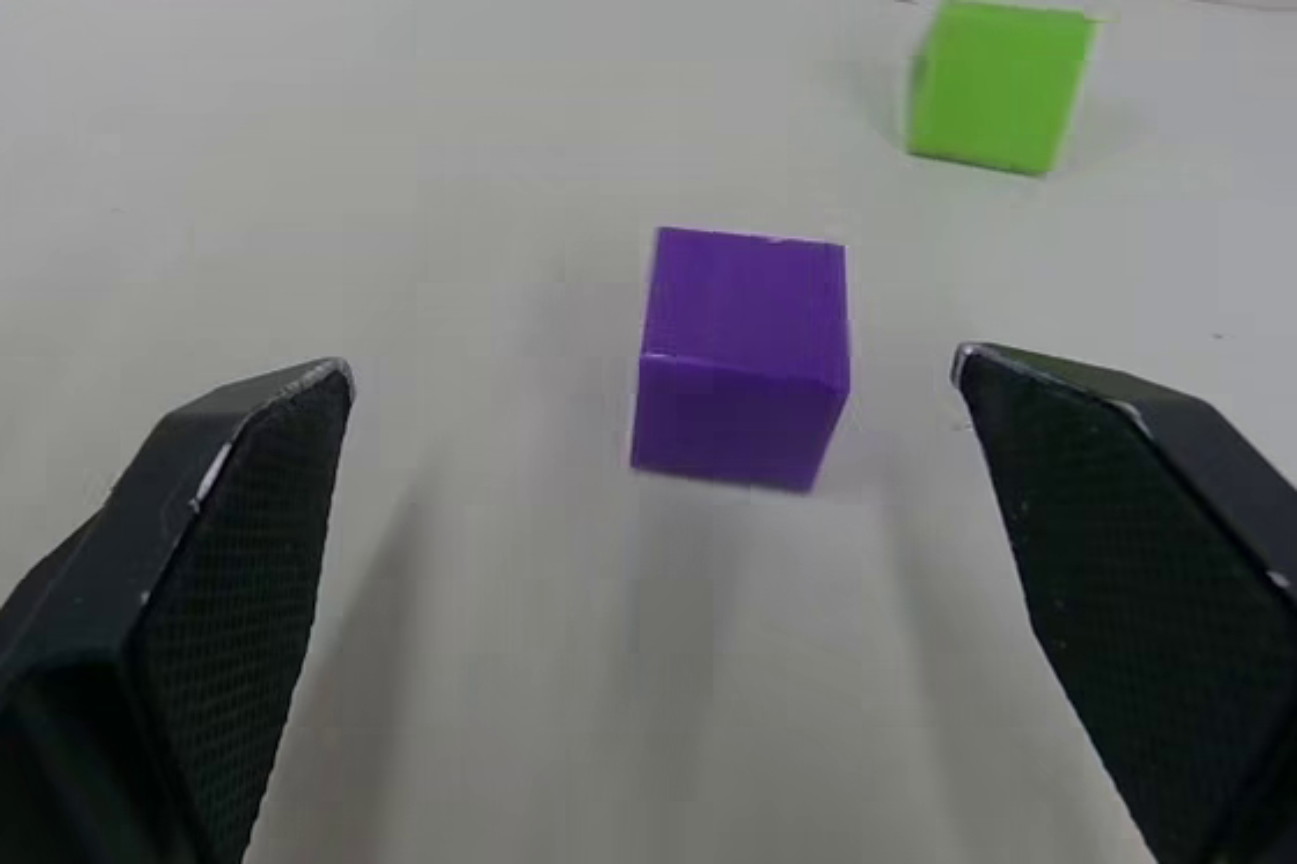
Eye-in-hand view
Prompt: What 3D move in camera directions (left/right, up/down, forward/back) takes the purple block at (739, 353) to the position of the light green block at (1001, 86)?
a: right: 63 mm, up: 49 mm and forward: 61 mm
b: right: 63 mm, down: 49 mm and forward: 61 mm
c: left: 63 mm, down: 49 mm and forward: 61 mm
d: left: 63 mm, up: 49 mm and forward: 61 mm
Response: a

Prompt: Is the width of the purple block at (739, 353) small enough for fingers that open to 15 mm?
a: No
b: Yes
Response: a

Prompt: Is the light green block at (1001, 86) too wide to grasp if the fingers open to 50 mm?
a: Yes
b: No
Response: b

